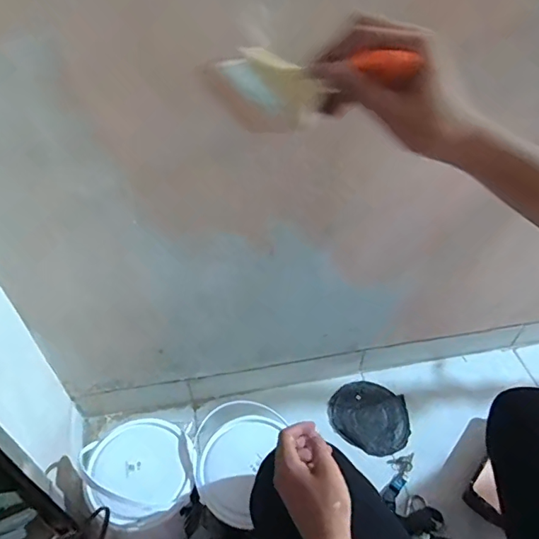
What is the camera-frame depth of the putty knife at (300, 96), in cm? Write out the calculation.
Edge pixels: (207, 69), (420, 69)
True size parallel to the image plane: about 18.5 cm
Apparent size = 420 - 207 = 213 px
Focal length: about 470 px
Distance from the camera = focal length * true size / apparent size = 470 * 18.5 / 213 = 40.8 cm
